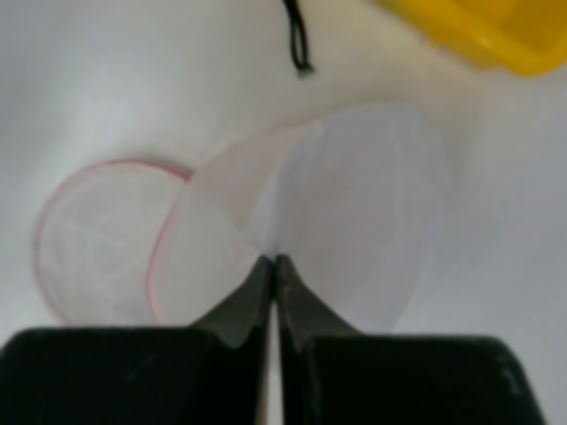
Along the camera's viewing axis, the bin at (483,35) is twenty centimetres out.
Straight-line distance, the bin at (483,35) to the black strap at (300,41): twelve centimetres.
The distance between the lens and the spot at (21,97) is twenty-six centimetres.
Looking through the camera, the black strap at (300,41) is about twenty-four centimetres away.
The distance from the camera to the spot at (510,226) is twenty-seven centimetres.
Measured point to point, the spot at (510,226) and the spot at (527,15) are fourteen centimetres apart.
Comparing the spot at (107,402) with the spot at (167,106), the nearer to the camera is the spot at (107,402).
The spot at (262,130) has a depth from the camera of twenty-six centimetres.
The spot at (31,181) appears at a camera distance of twenty-seven centimetres.
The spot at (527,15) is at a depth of twenty-two centimetres.
